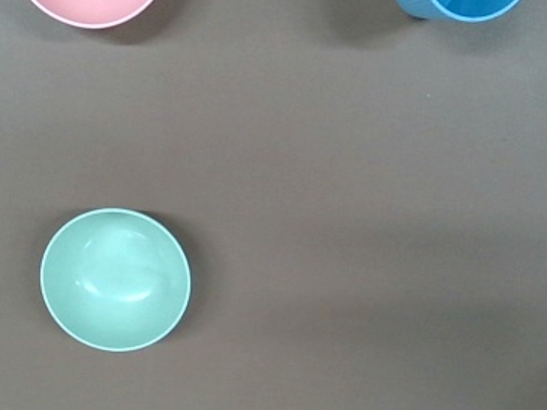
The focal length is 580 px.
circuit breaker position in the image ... Not in the image.
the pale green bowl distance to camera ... 22 inches.
